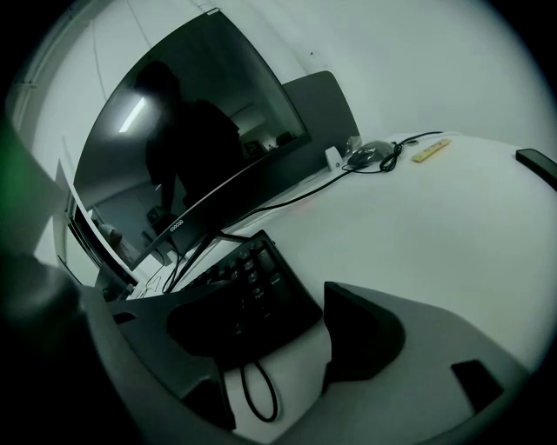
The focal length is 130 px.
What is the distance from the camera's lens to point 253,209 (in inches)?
14.29

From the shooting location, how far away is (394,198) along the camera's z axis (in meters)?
0.146

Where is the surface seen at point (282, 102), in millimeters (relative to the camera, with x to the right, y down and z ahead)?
(3, -189, 171)

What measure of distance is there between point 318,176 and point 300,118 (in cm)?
17.3

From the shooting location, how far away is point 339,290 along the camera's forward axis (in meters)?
0.066

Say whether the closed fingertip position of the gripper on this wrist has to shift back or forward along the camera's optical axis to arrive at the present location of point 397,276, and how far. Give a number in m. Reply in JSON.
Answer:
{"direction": "back", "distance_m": 0.023}

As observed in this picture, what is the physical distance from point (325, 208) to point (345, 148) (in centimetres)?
23.5

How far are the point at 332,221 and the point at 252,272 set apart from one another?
128mm

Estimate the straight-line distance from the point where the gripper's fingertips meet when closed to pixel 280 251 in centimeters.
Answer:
7.8

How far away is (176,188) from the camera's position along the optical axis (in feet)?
0.672

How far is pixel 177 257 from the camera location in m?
0.381

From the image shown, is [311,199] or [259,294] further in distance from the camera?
[311,199]

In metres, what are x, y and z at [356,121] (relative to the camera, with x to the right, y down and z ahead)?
(0.232, -0.301, 0.317)

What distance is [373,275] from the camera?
9.6cm

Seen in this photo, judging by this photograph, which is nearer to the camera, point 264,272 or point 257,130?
point 264,272

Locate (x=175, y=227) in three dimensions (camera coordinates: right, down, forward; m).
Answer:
(-0.222, 0.017, 0.234)

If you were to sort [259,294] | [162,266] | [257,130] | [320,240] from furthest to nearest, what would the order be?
[162,266] > [257,130] > [320,240] > [259,294]

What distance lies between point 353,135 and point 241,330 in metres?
0.460

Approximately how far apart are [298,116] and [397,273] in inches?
9.83

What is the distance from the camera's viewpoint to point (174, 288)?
0.253 meters

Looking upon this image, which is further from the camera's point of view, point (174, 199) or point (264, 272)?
point (174, 199)

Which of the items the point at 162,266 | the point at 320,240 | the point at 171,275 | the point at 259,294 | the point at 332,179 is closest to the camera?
the point at 259,294

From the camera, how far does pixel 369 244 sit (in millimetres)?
122

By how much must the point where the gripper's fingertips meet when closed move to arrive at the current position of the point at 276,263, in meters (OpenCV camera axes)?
(0.003, -0.013, 0.007)

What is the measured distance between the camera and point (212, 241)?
361 mm

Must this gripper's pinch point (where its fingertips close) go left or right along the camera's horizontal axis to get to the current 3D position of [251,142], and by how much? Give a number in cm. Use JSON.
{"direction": "left", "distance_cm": 4.2}

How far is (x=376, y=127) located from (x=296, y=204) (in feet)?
1.345
